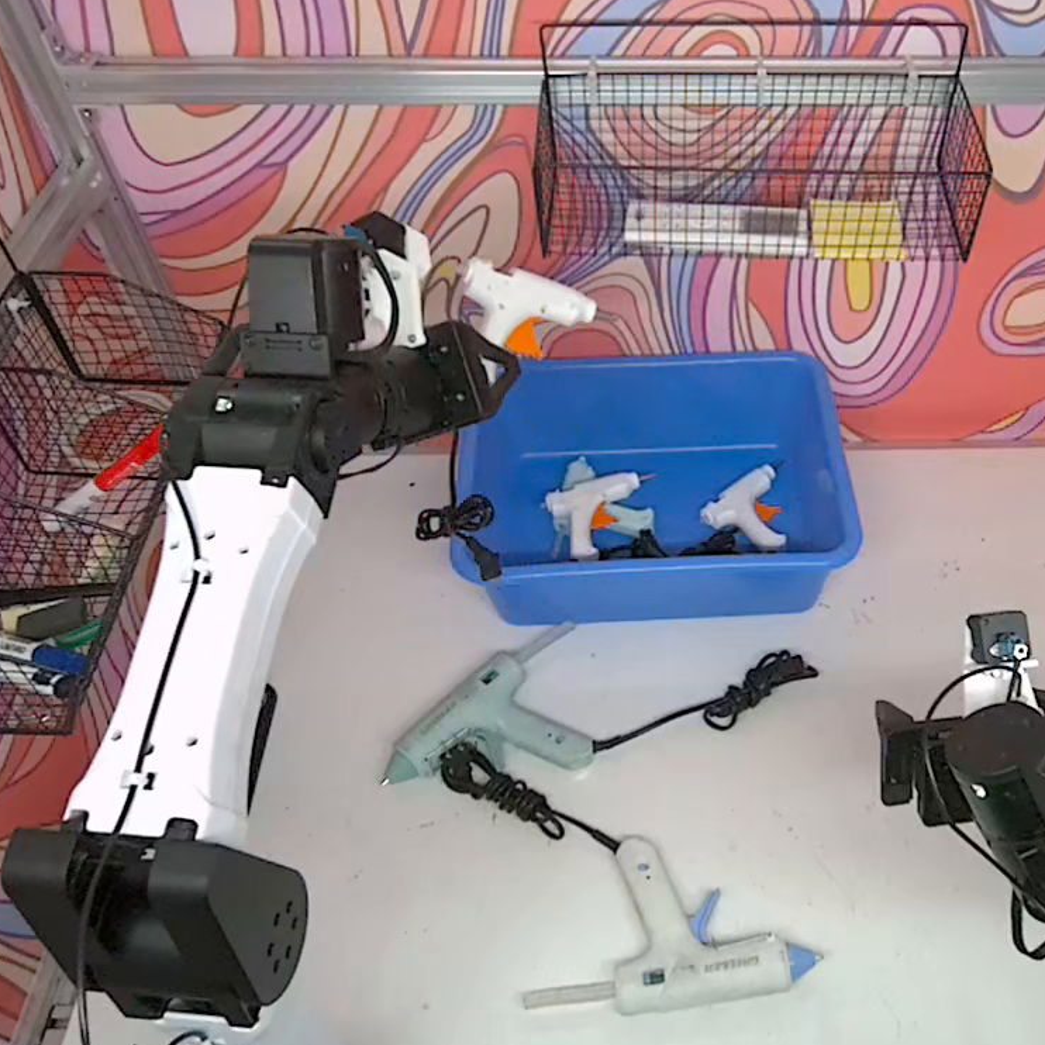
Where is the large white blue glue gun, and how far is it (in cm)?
(675, 964), 81.5 cm
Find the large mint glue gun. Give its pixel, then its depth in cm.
(492, 704), 98.0 cm
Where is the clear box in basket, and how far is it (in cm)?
(730, 227), 83.7 cm
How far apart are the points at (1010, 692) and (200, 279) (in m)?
0.905
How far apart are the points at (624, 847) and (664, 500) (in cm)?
39.8
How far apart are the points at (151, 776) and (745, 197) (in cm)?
79.3
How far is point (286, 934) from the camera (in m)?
0.507
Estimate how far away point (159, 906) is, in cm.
43.0
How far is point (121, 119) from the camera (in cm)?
94.8
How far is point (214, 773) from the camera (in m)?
0.455
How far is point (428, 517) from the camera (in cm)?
83.7
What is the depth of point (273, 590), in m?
0.508
